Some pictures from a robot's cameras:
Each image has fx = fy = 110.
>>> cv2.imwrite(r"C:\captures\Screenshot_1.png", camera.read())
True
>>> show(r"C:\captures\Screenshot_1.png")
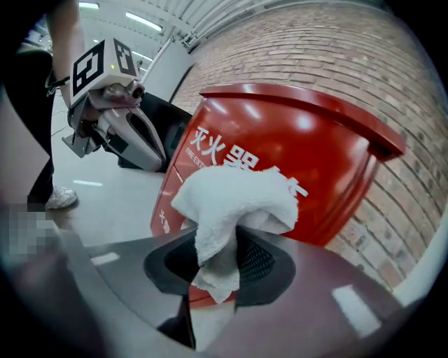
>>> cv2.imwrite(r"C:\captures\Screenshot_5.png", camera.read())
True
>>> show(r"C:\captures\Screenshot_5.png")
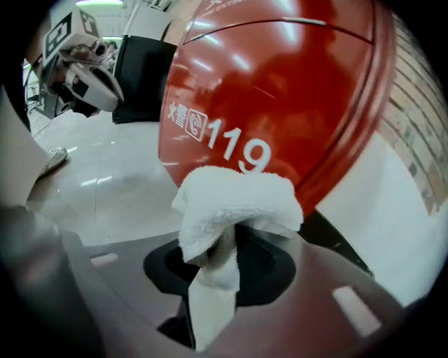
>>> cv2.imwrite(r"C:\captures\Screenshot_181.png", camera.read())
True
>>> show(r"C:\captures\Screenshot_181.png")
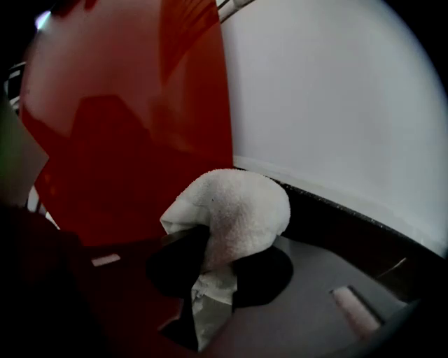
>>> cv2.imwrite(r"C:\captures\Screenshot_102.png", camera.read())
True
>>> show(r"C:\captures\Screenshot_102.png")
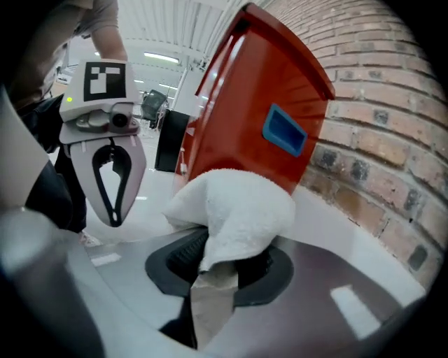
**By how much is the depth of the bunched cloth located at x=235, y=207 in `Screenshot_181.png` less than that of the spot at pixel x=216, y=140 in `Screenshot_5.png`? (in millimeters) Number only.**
42

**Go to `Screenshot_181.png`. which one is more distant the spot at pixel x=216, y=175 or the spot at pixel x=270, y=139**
spot at pixel x=270, y=139

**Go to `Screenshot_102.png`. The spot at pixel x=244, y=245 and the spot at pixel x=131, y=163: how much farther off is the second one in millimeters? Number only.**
41

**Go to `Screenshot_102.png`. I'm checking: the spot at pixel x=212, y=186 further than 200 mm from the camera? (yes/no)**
no

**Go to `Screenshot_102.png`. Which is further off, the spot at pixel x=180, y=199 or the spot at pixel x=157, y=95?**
spot at pixel x=157, y=95

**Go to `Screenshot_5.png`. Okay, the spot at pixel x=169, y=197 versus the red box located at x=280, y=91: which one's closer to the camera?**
red box located at x=280, y=91

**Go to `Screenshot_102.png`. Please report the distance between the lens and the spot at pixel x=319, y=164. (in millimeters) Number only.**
195

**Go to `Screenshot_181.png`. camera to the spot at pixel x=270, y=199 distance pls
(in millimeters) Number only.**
74

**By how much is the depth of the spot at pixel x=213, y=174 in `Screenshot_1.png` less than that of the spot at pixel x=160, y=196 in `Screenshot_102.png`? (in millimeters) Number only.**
428

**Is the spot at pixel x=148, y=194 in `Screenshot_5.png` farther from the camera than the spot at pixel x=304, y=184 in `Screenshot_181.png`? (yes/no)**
yes

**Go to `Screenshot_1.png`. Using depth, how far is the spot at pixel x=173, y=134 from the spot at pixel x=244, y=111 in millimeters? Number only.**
649

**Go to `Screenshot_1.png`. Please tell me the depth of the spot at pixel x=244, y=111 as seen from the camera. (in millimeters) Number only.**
141

